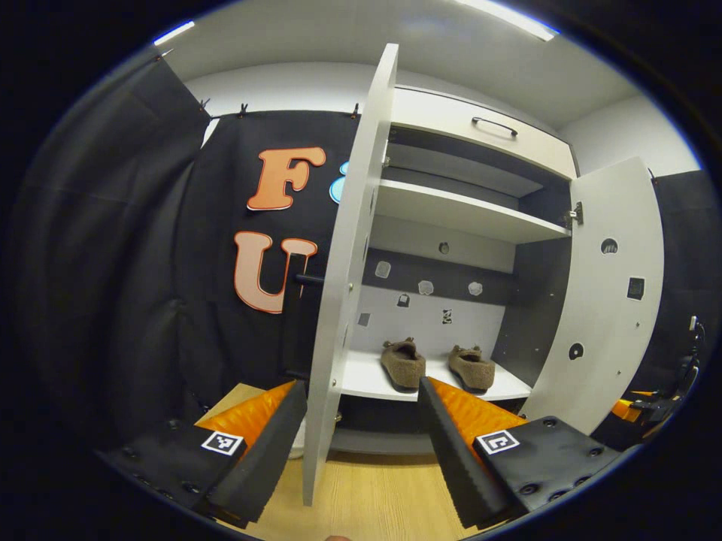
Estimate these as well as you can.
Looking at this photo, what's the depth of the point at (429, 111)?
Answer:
468 millimetres.
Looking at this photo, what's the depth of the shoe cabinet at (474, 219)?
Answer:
584 millimetres.
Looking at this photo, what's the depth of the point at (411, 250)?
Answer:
750 millimetres.
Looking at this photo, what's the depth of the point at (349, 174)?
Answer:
185 millimetres.
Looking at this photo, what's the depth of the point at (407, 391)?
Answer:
508 millimetres.
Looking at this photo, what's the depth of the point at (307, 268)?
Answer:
799 millimetres.
